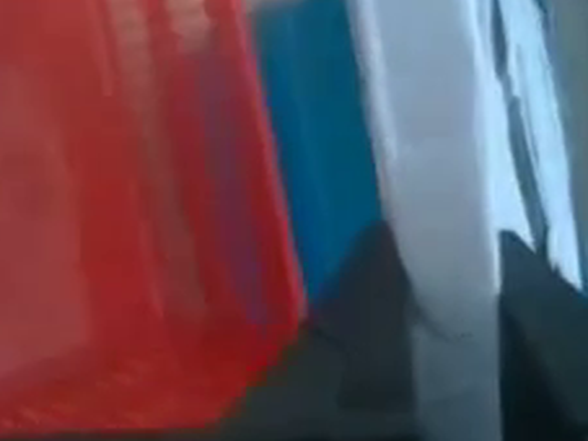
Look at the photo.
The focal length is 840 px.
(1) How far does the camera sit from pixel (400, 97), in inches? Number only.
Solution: 3.2
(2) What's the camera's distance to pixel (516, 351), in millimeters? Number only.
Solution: 76
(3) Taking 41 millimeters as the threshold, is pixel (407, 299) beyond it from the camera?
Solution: Yep.
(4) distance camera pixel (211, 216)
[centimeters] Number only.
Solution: 27.4
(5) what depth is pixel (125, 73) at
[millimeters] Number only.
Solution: 280
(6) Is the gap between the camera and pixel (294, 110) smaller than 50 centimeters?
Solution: Yep.
